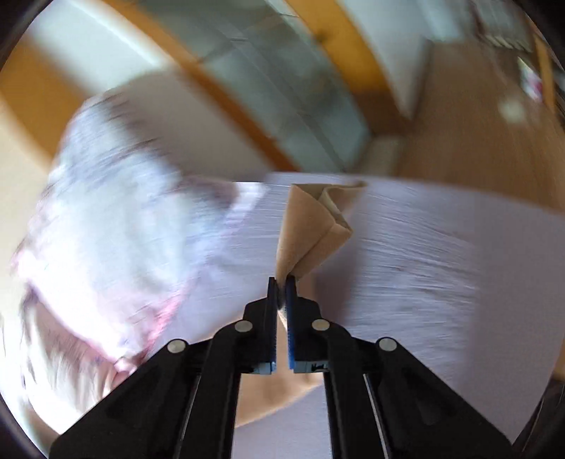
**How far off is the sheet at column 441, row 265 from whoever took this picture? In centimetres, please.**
That's 14 cm.

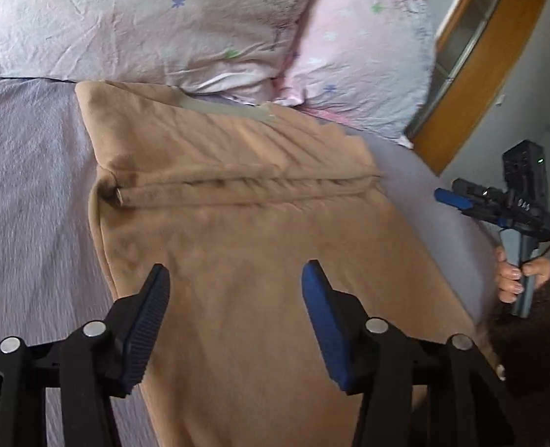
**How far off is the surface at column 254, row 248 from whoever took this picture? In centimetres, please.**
That's 25 cm.

